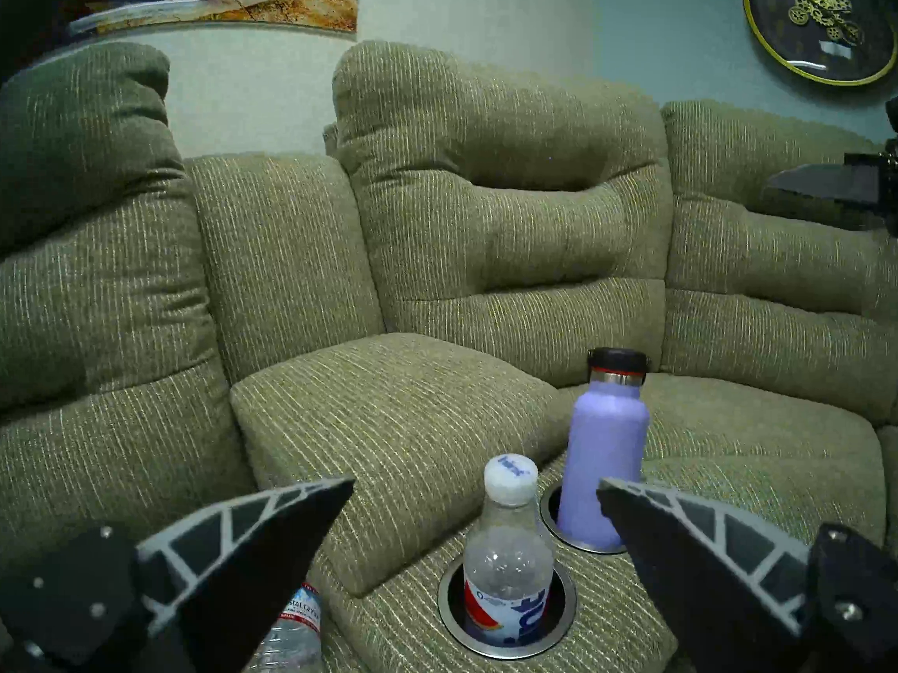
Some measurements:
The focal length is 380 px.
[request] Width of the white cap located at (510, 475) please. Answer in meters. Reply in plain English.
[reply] Measured across, the white cap located at (510, 475) comes to 0.034 meters.
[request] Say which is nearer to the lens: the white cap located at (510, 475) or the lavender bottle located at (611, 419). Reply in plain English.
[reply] Between the white cap located at (510, 475) and the lavender bottle located at (611, 419), the one closer to the camera is the white cap.
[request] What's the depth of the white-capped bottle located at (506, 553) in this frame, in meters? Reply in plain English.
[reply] The depth of the white-capped bottle located at (506, 553) is 0.249 meters.
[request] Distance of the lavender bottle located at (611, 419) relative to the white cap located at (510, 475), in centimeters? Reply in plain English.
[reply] The white cap located at (510, 475) and the lavender bottle located at (611, 419) sit about 14.4 centimeters from each other.
